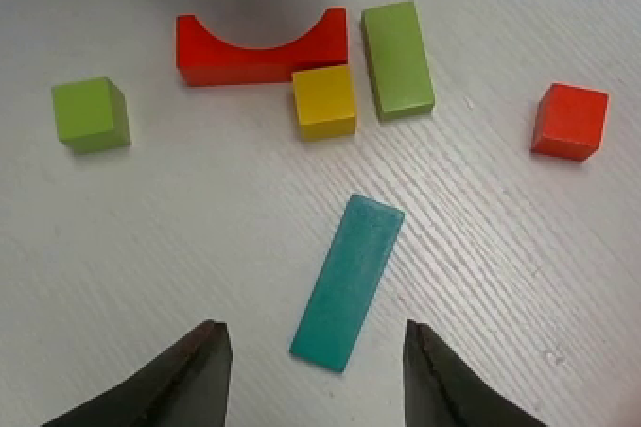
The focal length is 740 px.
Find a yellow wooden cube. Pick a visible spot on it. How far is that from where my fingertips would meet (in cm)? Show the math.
Where the fingertips would meet: at (315, 341), depth ~ 14.9 cm
Yellow wooden cube: at (328, 114), depth ~ 31.9 cm
Ahead = object depth - fingertip depth = 31.9 - 14.9 = 17.0 cm
Right of the fingertips ~ -0.2 cm
Down from the fingertips ~ -7.9 cm
Distance = sqrt(ahead**2 + right**2 + down**2) = sqrt(17.0**2 + (-0.2)**2 + (-7.9)**2) = 18.7 cm
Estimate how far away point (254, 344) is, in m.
0.33
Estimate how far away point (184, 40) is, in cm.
32.4
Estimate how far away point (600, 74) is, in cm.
34.3
